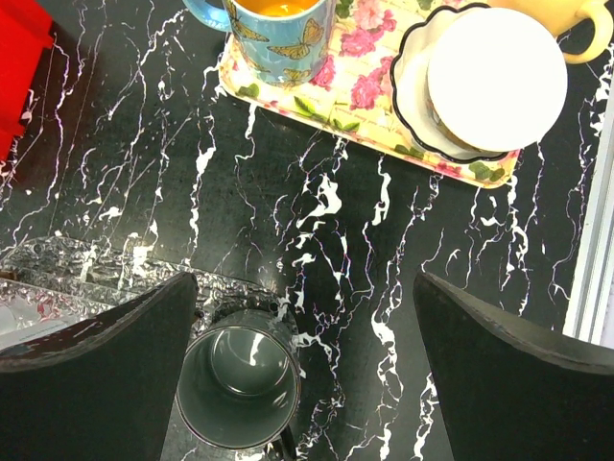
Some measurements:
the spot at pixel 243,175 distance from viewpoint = 364 mm
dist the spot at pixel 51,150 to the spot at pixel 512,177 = 453 mm
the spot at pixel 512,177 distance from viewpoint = 374 mm
